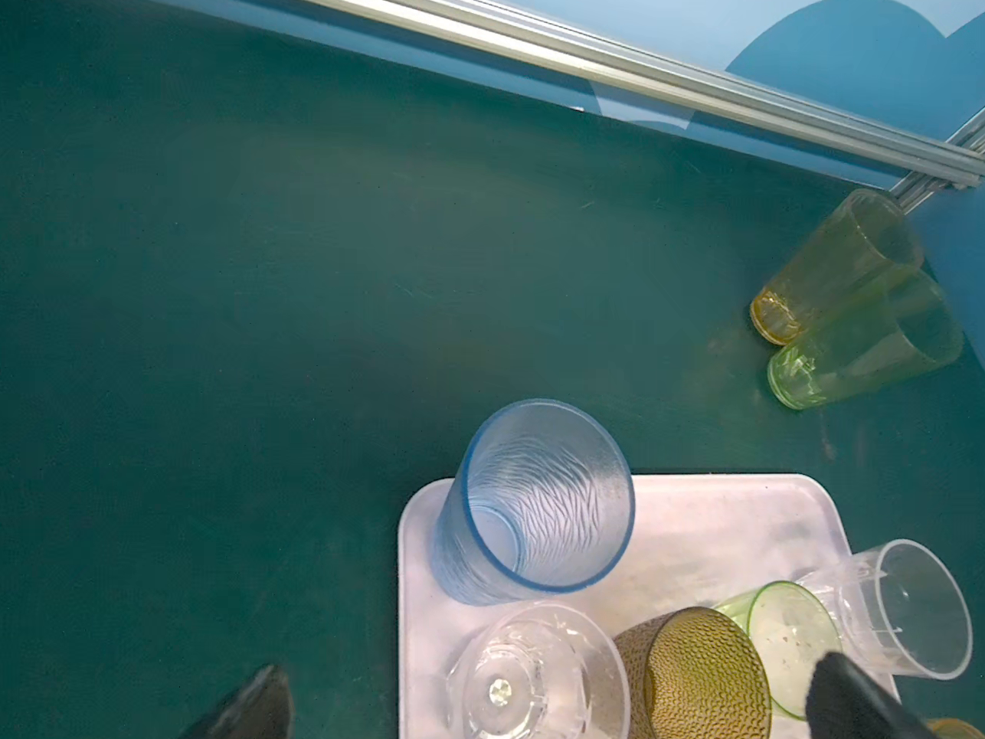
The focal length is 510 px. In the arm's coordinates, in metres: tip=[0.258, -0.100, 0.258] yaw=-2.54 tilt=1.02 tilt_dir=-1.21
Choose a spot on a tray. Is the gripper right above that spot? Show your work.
Tray: at (724, 534)
Where the gripper would land: (392, 694)
Offset right in the picture ≈ 0.247 m
Offset up in the picture ≈ 0.102 m
Picture right, in the arm's axes = (cos(yaw), sin(yaw)) = (cos(-2.54), sin(-2.54)) = (-0.824, -0.566)
Picture up, in the arm's axes = (-sin(yaw), cos(yaw)) = (0.566, -0.824)
Move = offset right * picture right + offset up * picture up = 0.247 * (-0.824, -0.566) + 0.102 * (0.566, -0.824) = (-0.146, -0.224) m
New position = tip + move = (0.258, -0.100) + (-0.146, -0.224) = (0.112, -0.324) m
Length of the move = sqrt((-0.146)^2 + (-0.224)^2) = 0.267 m
Lined up (within 0.02 m)? 0.267 >= 0.02, so no
